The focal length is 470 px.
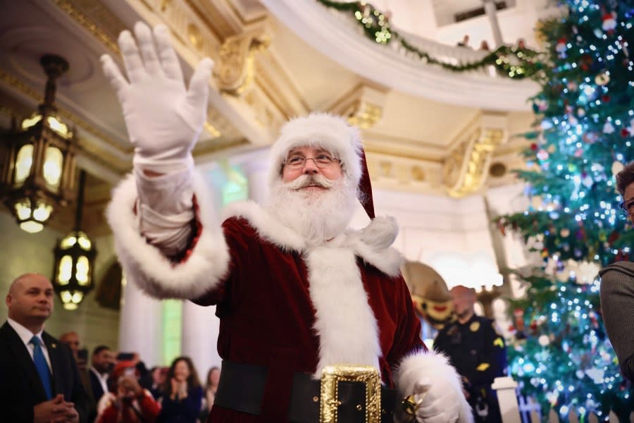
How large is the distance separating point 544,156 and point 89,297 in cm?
957

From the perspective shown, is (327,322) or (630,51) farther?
(630,51)

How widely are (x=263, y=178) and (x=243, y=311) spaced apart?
5412mm

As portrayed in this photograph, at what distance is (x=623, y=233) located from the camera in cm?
350

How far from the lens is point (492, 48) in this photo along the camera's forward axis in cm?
1062

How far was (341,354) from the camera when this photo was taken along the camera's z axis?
148 cm

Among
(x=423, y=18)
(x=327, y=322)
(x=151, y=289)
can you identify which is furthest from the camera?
(x=423, y=18)

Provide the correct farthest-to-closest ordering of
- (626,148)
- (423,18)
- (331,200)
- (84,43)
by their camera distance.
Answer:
(423,18) → (84,43) → (626,148) → (331,200)

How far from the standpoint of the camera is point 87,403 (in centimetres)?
318

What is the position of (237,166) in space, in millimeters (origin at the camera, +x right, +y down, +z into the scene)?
(-1198, -676, 7086)

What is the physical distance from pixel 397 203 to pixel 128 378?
6325 millimetres

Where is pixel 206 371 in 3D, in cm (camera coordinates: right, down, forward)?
(-149, 217, 635)

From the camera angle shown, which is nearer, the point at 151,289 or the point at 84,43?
the point at 151,289

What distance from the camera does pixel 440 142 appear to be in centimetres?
952

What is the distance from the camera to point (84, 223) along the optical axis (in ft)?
32.2

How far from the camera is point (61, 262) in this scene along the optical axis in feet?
19.9

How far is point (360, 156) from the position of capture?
2258 millimetres

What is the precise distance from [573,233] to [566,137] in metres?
0.84

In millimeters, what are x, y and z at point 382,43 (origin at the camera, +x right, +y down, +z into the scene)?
(1008, -2599, 7250)

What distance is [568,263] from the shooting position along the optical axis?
14.2 feet

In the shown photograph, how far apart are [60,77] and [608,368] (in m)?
6.03

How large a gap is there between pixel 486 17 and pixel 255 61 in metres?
7.31

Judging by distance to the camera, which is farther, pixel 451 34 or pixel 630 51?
pixel 451 34
